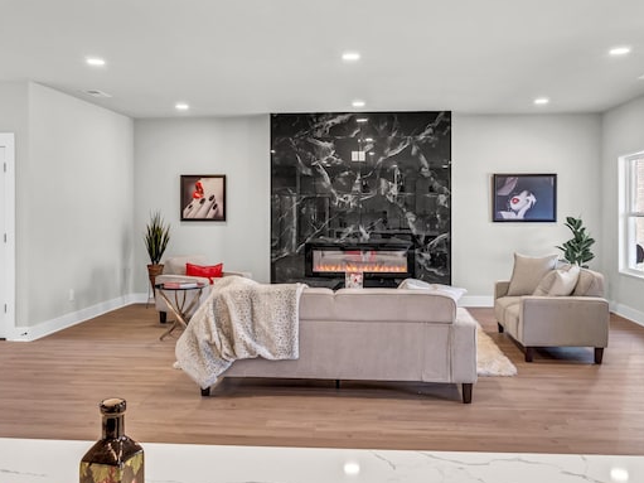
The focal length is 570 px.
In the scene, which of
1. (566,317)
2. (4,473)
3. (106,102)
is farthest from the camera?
(106,102)

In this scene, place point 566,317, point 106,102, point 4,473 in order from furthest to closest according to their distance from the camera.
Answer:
point 106,102 > point 566,317 > point 4,473

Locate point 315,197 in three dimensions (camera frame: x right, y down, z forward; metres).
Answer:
(-0.09, -0.62, 7.98)

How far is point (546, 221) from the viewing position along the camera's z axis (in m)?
7.90

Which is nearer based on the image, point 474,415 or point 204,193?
point 474,415

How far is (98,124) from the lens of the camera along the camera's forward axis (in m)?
7.47

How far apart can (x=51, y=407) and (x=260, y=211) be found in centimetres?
477

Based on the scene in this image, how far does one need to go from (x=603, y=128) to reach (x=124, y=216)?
6.87 metres

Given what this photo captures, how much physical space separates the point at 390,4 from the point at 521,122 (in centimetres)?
480

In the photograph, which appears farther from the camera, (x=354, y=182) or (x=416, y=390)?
(x=354, y=182)

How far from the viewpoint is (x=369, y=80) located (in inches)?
235

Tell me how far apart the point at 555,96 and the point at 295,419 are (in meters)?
5.16

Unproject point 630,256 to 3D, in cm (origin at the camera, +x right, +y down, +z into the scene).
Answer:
(398, 19, 726)

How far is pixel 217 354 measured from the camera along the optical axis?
13.1 ft

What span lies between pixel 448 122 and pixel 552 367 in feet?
13.1

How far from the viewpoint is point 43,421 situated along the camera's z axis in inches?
143

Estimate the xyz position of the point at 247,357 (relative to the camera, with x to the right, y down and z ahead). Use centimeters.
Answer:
(-51, 79, 396)

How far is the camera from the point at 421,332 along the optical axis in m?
3.91

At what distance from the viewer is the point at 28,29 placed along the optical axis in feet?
14.3

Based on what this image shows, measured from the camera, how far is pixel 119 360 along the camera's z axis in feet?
16.9

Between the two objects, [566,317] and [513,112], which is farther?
[513,112]

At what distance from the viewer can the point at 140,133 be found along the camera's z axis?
335 inches

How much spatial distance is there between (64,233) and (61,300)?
0.77 metres
